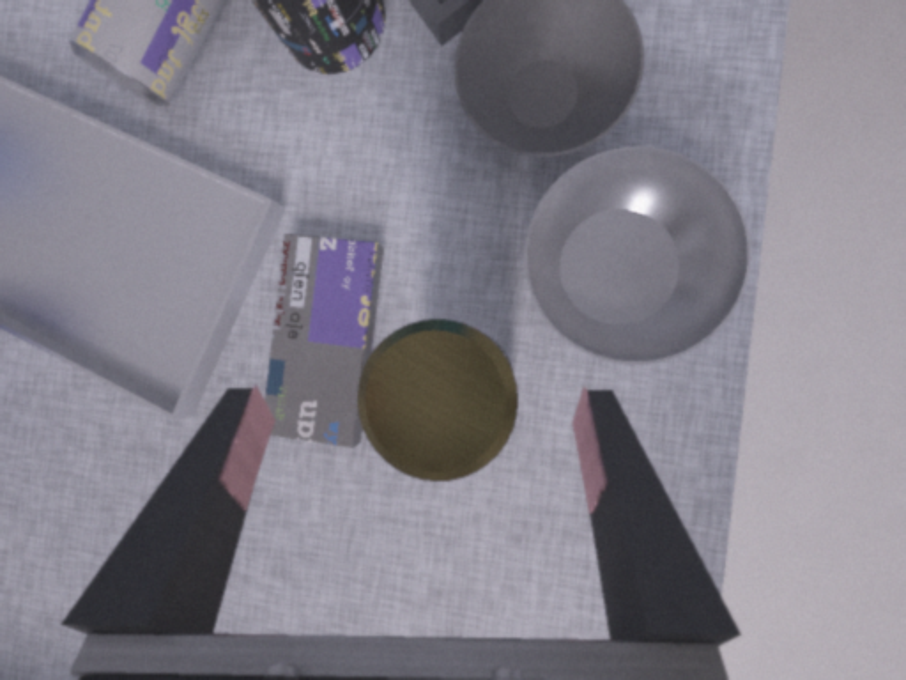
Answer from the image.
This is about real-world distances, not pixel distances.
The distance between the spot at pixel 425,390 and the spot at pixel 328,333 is 14.2 cm.
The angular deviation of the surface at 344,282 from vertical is 90°.
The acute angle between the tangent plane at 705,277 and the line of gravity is 39°.
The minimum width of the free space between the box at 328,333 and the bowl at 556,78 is 8.3 cm.
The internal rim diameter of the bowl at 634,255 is 10.7 cm.
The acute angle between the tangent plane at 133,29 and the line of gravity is 52°.
